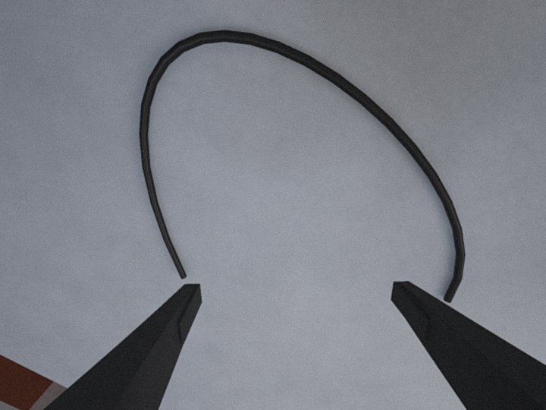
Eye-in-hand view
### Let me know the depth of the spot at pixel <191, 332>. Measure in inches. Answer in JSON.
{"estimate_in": 10.9}

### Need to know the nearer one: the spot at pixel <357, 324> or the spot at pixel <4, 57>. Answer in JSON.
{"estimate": "spot at pixel <4, 57>"}

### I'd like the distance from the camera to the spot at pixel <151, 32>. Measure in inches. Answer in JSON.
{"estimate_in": 5.7}

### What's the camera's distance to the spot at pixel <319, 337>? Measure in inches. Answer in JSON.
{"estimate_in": 10.0}

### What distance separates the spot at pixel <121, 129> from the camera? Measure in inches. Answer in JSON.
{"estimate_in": 6.9}

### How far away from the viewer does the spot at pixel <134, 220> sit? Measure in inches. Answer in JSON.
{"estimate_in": 8.3}

